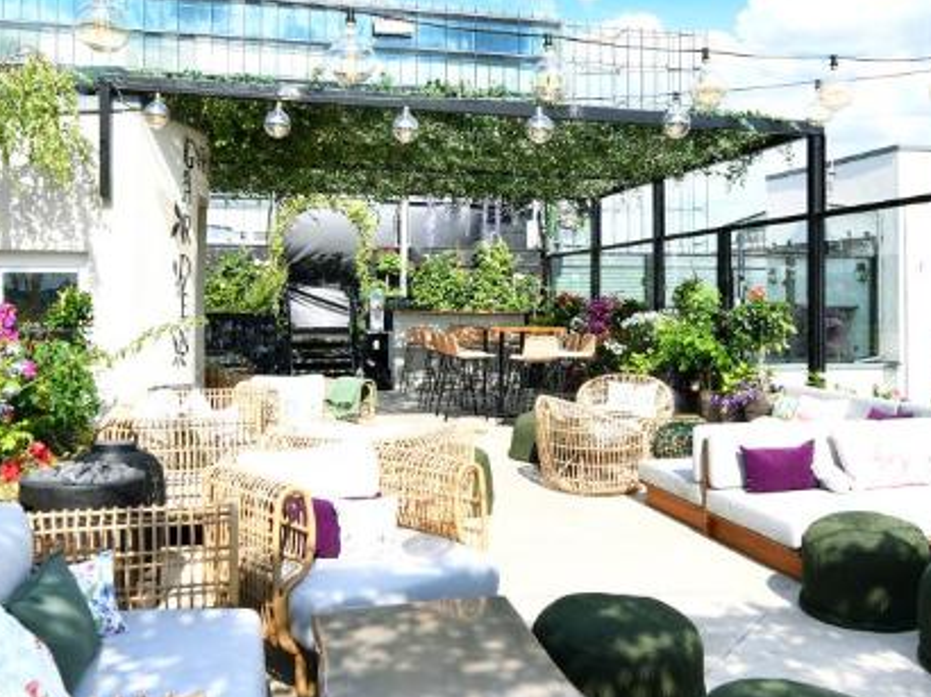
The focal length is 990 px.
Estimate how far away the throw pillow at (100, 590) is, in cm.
390.8
